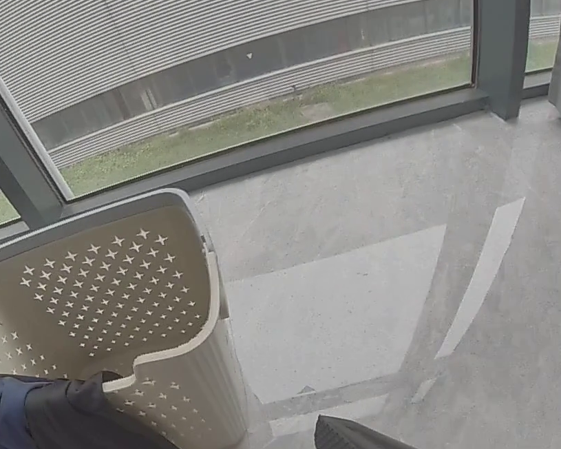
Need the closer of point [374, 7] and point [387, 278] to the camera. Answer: point [387, 278]
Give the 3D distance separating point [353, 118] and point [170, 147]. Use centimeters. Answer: 56.3
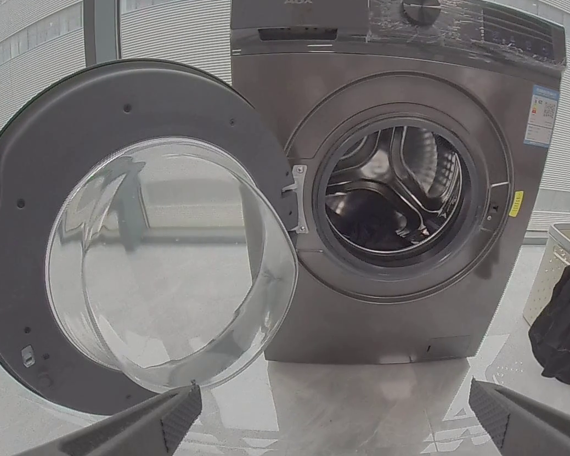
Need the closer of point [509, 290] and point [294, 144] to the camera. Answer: point [294, 144]
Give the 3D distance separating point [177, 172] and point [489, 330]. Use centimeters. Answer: 97.0
